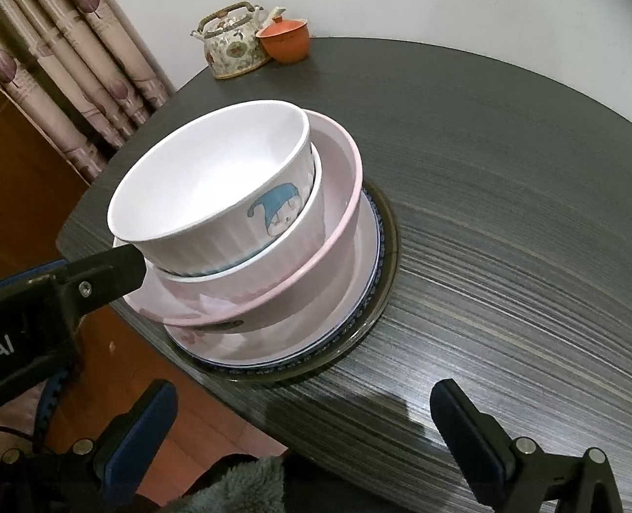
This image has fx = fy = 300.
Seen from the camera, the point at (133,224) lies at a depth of 144 millimeters.
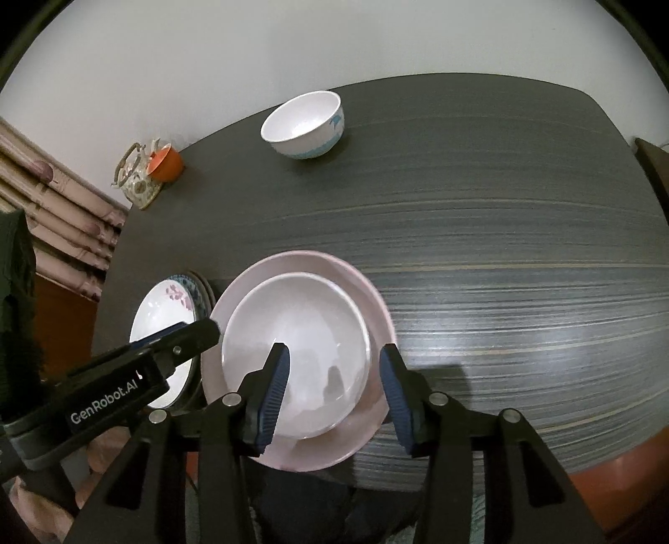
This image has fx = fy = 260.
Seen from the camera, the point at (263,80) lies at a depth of 357 millimeters.
